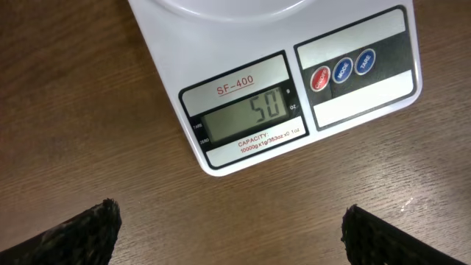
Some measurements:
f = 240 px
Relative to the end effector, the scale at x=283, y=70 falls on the right.
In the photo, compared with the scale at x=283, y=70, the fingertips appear lower.
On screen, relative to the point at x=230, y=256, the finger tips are higher.
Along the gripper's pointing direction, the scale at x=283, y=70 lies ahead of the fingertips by 76 mm.
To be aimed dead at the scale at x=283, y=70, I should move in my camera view up.
